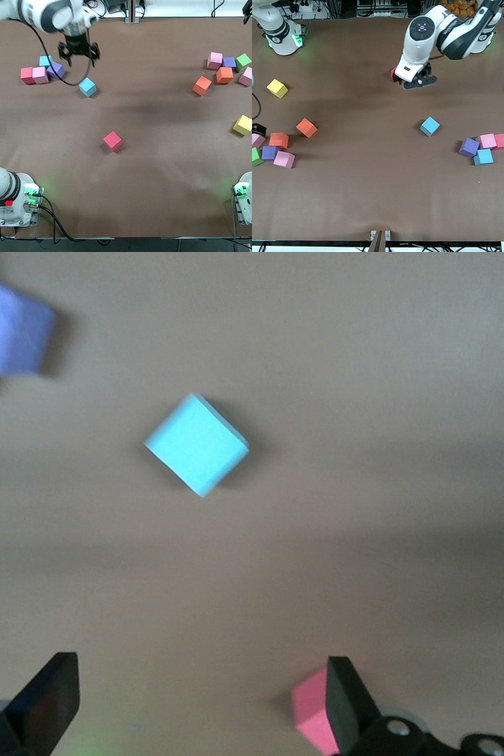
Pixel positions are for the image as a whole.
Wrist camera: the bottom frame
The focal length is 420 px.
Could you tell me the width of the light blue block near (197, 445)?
6.7 cm

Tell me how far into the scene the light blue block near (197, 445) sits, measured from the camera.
35.1 cm

